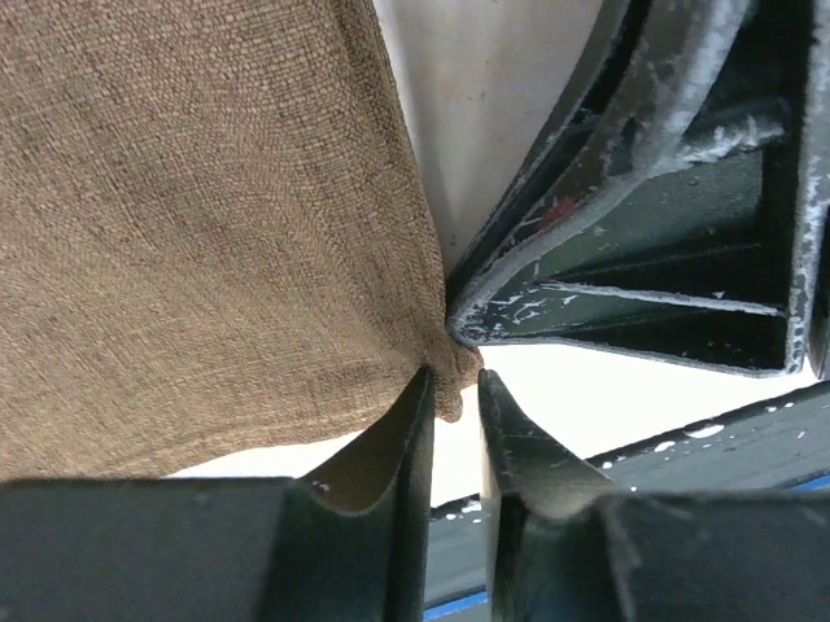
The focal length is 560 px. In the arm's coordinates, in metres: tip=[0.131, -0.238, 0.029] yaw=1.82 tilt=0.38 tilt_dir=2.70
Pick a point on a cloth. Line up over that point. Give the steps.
Cloth: at (170, 268)
Going straight down, the gripper lands at: (445, 355)
Error right in the image: about -0.065 m
Error up in the image: about 0.034 m
Image right, in the arm's axes = (cos(yaw), sin(yaw)) = (cos(1.82), sin(1.82)) = (-0.247, 0.969)
Image up, in the arm's axes = (-sin(yaw), cos(yaw)) = (-0.969, -0.247)
Move = error right * image right + error up * image up = -0.065 * (-0.247, 0.969) + 0.034 * (-0.969, -0.247) = (-0.017, -0.071) m
Goal = tip + move = (0.131, -0.238) + (-0.017, -0.071) = (0.114, -0.309) m
Length of the move = sqrt((-0.017)^2 + (-0.071)^2) = 0.073 m
Lined up before moving (within 0.02 m)? 0.073 >= 0.02, so no
